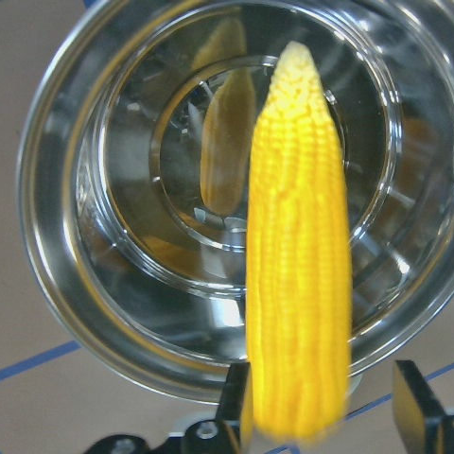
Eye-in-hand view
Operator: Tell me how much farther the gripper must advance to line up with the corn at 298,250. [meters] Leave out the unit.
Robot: 0.058
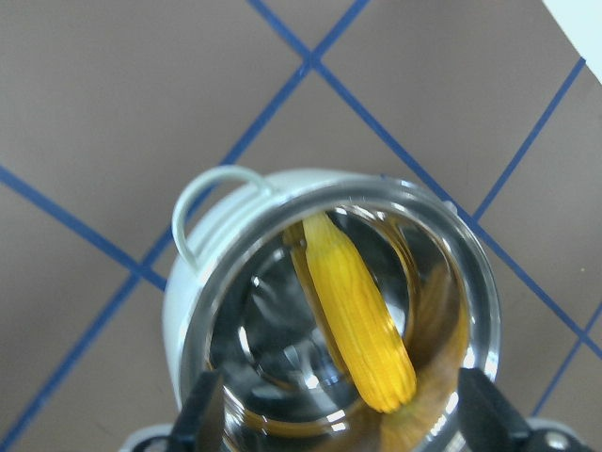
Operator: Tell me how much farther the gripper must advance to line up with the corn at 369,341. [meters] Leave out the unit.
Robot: 0.172
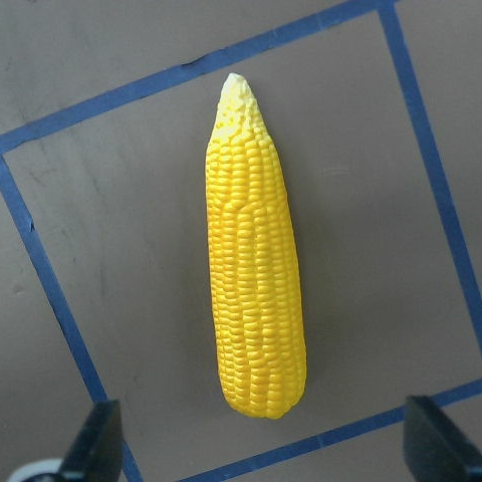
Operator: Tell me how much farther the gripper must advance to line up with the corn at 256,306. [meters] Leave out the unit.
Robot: 0.076
